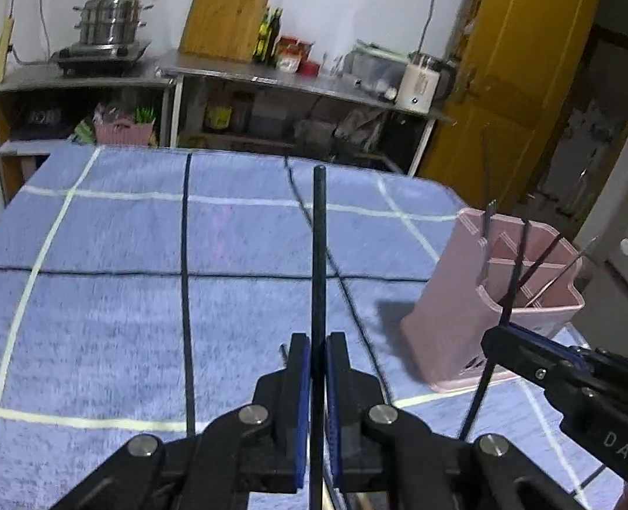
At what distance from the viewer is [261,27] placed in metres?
1.308

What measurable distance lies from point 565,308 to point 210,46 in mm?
1533

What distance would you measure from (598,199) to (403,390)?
307.9cm

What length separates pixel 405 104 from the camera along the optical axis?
1300 mm

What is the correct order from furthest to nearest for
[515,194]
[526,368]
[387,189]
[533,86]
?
[515,194] → [533,86] → [387,189] → [526,368]

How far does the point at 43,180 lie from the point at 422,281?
0.536m

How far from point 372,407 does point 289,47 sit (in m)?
1.604

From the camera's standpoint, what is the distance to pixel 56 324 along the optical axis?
247mm

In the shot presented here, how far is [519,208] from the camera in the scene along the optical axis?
9.454 ft

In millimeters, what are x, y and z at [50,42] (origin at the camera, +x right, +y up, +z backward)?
(-1171, 938, -1056)

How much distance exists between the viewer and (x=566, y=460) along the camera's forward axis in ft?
0.826

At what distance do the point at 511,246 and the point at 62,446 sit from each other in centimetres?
41.4

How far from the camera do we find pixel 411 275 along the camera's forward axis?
1.429ft

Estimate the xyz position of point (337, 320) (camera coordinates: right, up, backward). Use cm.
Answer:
(2.2, -6.3, -34.6)

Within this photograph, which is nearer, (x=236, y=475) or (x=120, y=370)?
(x=236, y=475)

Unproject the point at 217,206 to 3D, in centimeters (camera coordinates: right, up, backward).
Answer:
(-12.5, 6.3, -45.0)

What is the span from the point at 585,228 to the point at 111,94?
3.357 m

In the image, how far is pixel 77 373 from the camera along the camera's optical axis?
0.223m

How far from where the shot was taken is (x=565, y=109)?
102.00 inches

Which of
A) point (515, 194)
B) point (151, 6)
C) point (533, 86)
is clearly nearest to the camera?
point (151, 6)

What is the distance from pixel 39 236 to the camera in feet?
1.032

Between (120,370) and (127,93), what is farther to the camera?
(127,93)
